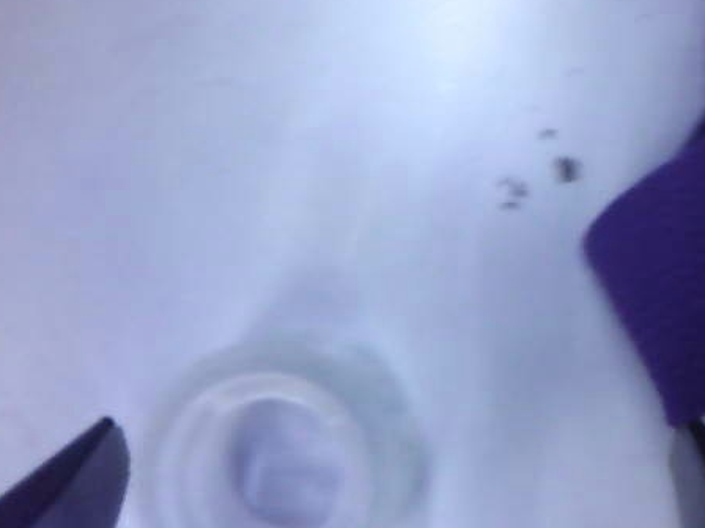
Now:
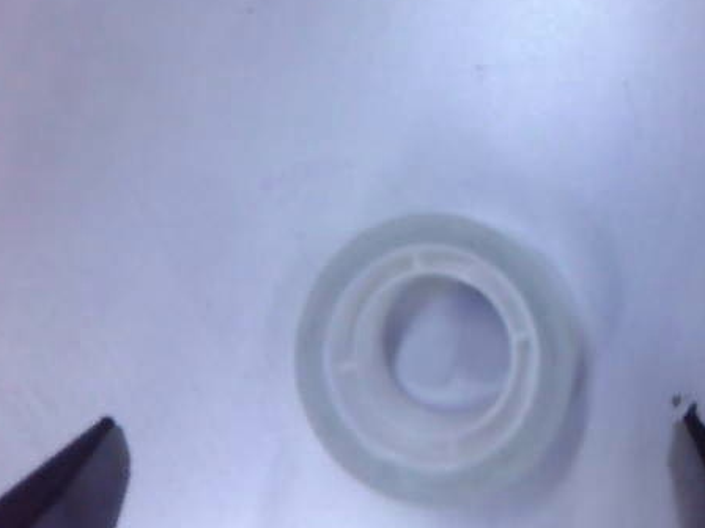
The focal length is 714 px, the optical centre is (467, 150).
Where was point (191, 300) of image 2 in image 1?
[51, 165]
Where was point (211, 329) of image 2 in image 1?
[73, 188]
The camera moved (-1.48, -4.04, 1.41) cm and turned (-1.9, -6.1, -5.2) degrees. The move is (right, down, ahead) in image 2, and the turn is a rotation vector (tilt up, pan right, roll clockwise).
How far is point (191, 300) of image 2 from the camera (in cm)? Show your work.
Same point in image 1: (51, 165)
Lens distortion: small
With the camera's turn undone = (51, 165) rotated by (1.9, 6.1, 5.2) degrees = (148, 109)
Shift in y = 109 − 300 = -191 px
Pixels from centre = 109 − 150 = -41 px
Depth = (focal length × move down − pixels from centre × move ahead) / shift = (714 × (-4.04) − (-41) × 1.41) / (-191) = (-2884.56 − (-57.81)) / (-191) = -2826.75 / (-191) = 14.8 cm
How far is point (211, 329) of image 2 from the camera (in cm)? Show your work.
Same point in image 1: (73, 188)
Lens distortion: small
With the camera's turn undone = (73, 188) rotated by (1.9, 6.1, 5.2) degrees = (166, 132)
Shift in y = 132 − 329 = -197 px
Pixels from centre = 132 − 150 = -18 px
Depth = (focal length × move down − pixels from centre × move ahead) / shift = (714 × (-4.04) − (-18) × 1.41) / (-197) = (-2884.56 − (-25.38)) / (-197) = -2859.18 / (-197) = 14.5 cm
